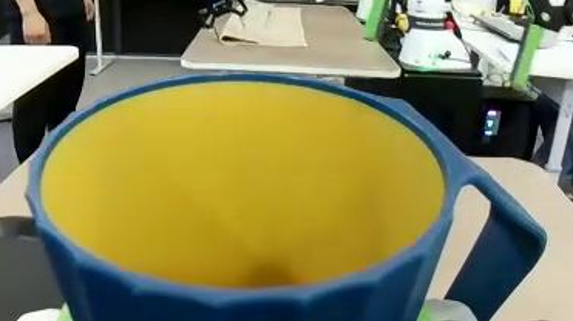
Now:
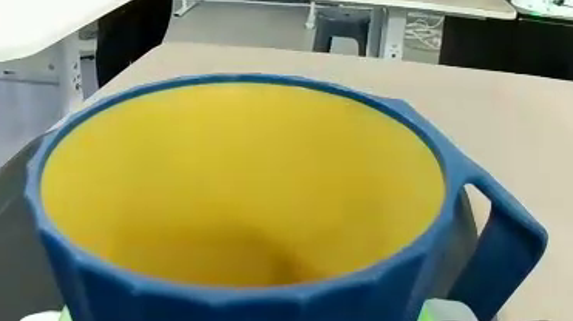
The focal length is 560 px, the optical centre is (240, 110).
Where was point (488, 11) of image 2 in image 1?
[372, 71]
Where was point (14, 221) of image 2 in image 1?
out of view
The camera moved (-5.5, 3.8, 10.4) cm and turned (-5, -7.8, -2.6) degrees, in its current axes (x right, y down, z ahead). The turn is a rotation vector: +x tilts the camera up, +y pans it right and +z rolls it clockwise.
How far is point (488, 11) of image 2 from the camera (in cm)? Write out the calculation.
Match in image 1: (372, 71)
Lens distortion: too large to triangulate
Depth by eye ≈ 125.5 cm
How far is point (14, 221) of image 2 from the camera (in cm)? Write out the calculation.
Match in image 1: out of view, so can't triangulate
Depth by eye ≈ 28.3 cm
